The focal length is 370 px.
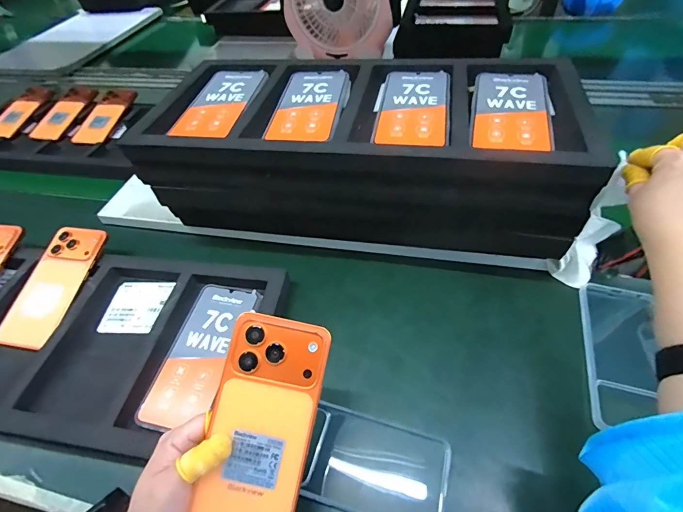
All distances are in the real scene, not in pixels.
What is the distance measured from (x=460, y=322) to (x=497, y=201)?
140 millimetres

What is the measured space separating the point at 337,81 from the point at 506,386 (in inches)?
15.99

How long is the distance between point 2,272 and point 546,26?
136.4 centimetres

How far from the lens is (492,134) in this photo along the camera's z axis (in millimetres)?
365

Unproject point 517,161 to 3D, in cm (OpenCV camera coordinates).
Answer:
(15.8, -8.5, 32.8)

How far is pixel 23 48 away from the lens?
3.602 ft

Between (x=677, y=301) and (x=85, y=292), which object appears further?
(x=85, y=292)

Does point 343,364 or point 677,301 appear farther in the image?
point 343,364

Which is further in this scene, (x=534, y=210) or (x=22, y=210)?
(x=22, y=210)

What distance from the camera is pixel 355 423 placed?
0.36m

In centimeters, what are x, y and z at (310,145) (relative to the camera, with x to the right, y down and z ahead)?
(-3.1, -11.1, 36.8)

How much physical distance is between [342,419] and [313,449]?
0.124 ft

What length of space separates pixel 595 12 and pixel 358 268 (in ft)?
3.52

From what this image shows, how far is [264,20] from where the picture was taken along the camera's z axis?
1.05m

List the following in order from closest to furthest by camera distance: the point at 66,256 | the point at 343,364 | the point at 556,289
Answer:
1. the point at 343,364
2. the point at 556,289
3. the point at 66,256

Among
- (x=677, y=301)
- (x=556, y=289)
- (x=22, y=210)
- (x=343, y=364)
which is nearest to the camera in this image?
(x=677, y=301)

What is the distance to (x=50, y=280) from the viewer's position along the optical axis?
1.582ft

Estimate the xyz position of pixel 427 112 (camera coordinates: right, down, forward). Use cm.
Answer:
(9.5, -15.7, 40.4)

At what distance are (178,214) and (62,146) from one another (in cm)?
46.1

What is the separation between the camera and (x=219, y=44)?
3.344 ft

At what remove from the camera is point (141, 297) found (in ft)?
1.55

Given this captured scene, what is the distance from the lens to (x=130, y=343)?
1.402 feet

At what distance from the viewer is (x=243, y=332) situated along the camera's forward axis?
287mm
